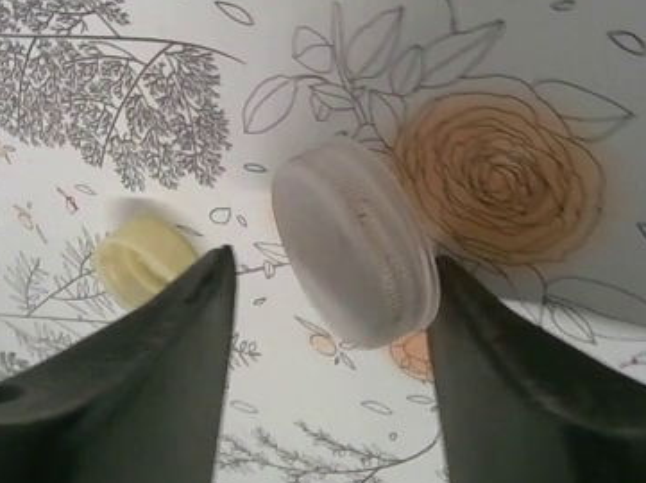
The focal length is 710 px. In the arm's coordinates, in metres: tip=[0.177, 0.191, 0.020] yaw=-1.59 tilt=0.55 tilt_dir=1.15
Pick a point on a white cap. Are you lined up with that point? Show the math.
White cap: pixel (360, 251)
Spot straight below the gripper: (329, 266)
Error right in the picture ≈ 0.012 m
Error up in the picture ≈ 0.018 m
Picture right, in the arm's axes = (cos(yaw), sin(yaw)) = (cos(-1.59), sin(-1.59)) = (-0.019, -1.000)
Picture up, in the arm's axes = (-sin(yaw), cos(yaw)) = (1.000, -0.019)
Move = error right × picture right + error up × picture up = 0.012 × (-0.019, -1.000) + 0.018 × (1.000, -0.019) = (0.018, -0.012) m
Target = tip + move = (0.177, 0.191) + (0.018, -0.012) = (0.195, 0.179) m
Length of the move = √(0.018² + (-0.012)²) = 0.022 m
Lined up (within 0.02 m)? 0.022 ≥ 0.02, so no
